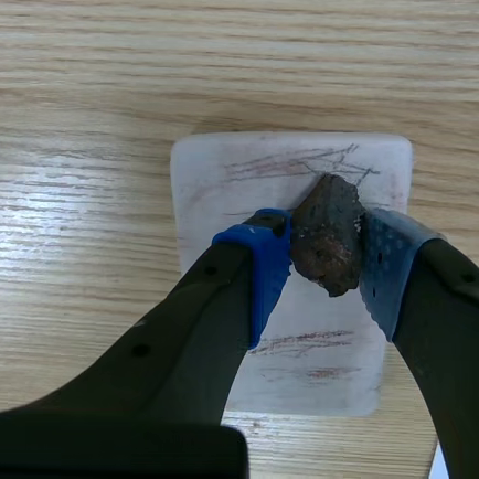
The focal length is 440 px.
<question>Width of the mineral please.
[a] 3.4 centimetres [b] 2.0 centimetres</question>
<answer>[b] 2.0 centimetres</answer>
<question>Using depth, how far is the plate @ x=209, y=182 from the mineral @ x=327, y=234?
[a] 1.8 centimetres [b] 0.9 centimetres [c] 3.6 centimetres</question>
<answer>[c] 3.6 centimetres</answer>
